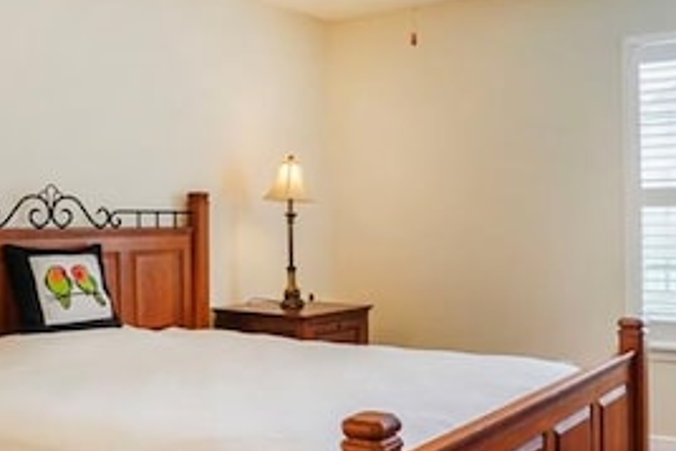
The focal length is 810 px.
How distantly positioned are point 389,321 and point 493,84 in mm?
1580

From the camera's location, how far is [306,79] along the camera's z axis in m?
5.12

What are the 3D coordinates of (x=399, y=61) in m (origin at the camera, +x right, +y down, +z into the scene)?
(0.39, -0.99, 4.92)

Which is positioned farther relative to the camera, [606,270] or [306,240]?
[306,240]

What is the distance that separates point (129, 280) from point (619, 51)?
106 inches

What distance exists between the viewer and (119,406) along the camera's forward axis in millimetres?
2423

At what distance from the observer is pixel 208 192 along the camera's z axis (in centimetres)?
447

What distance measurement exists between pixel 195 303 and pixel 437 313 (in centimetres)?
143

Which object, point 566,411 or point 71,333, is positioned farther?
point 71,333

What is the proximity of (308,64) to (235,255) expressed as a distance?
4.33ft

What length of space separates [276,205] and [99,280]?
58.9 inches

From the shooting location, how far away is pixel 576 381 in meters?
2.55

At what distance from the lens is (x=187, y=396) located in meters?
2.50

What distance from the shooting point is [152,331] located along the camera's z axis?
3673 millimetres

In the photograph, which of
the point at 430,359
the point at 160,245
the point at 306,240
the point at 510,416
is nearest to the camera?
the point at 510,416

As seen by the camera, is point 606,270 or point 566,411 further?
point 606,270

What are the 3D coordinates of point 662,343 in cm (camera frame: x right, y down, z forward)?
(165, 61, 396)

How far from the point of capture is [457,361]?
9.50 feet

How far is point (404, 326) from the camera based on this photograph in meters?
4.95

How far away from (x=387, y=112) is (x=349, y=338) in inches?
56.6

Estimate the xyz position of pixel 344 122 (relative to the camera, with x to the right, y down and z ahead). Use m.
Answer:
(0.06, -0.66, 5.20)

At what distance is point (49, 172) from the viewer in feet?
12.4

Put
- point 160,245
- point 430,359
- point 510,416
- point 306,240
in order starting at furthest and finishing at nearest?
1. point 306,240
2. point 160,245
3. point 430,359
4. point 510,416
